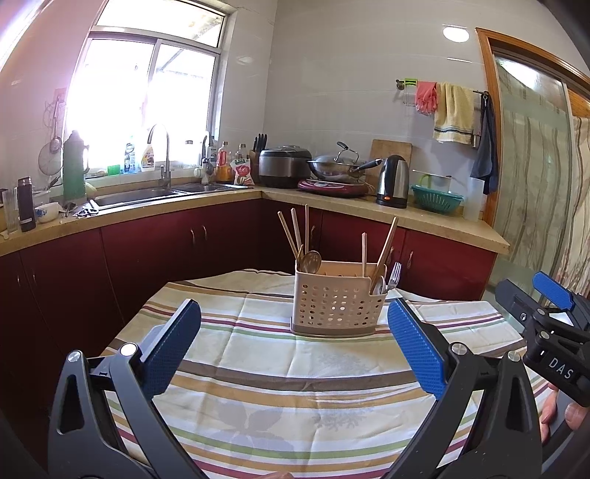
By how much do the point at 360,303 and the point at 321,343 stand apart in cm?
11.1

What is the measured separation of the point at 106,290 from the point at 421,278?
3.794 feet

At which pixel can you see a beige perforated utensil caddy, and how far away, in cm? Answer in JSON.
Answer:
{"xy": [337, 300], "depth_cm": 40.3}

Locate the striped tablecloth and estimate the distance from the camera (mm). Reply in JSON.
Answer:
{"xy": [266, 372], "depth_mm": 334}

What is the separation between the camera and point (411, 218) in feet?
2.394

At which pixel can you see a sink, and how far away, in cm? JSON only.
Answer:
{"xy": [148, 193], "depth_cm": 99.5}

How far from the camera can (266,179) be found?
4.097 feet

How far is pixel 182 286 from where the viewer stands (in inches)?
21.88

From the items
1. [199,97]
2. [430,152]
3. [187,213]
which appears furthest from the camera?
[199,97]

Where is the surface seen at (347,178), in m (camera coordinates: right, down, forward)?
(0.263, -0.297, 1.100)

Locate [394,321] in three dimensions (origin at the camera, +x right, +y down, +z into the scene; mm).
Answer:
(50, 43, 102)

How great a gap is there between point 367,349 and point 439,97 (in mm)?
1279

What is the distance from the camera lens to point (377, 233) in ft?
2.704

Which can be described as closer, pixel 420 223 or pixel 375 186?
pixel 420 223

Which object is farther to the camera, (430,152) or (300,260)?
(430,152)

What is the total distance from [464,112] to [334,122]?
2.848 ft

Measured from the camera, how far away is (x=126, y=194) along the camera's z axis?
0.940 metres

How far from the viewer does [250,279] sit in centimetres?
66.4

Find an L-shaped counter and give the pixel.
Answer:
(424,217)

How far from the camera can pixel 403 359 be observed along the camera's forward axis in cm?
36.1

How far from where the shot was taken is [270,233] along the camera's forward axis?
1.162m
